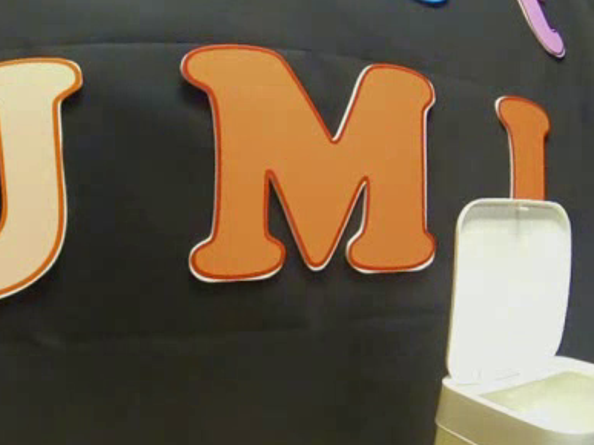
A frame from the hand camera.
In this picture, how far from the camera is point (221, 158), in cm?
56.2
what depth is point (158, 214) at
I need it in cm.
53.7
Depth reading at point (370, 295), in cm?
65.6
What depth would a depth sensor at the camera report for point (350, 43), in cm?
64.0
So which is further, point (366, 264) or point (11, 46)?
point (366, 264)
I want to know how far point (246, 244) is from the camera. I need it in cm.
57.2
